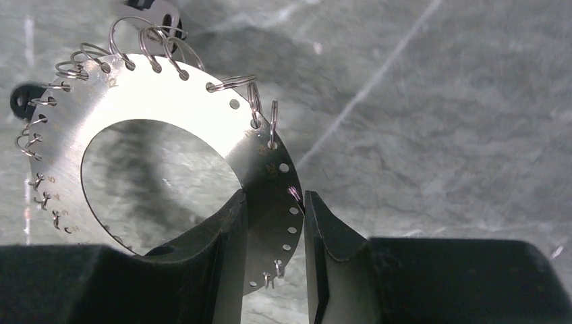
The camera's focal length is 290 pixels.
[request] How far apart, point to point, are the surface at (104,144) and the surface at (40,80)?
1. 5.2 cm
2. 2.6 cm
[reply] 1
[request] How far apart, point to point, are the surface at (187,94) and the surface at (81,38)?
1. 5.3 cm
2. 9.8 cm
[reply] 2
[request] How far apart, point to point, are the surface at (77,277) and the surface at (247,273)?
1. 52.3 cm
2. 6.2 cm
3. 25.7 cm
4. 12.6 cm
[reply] 4
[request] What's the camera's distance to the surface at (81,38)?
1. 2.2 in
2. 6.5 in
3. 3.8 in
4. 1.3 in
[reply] 2
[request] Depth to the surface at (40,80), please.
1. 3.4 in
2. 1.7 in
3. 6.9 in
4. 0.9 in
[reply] 3
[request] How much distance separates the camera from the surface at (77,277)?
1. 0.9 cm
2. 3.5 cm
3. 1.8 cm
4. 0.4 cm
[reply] 2
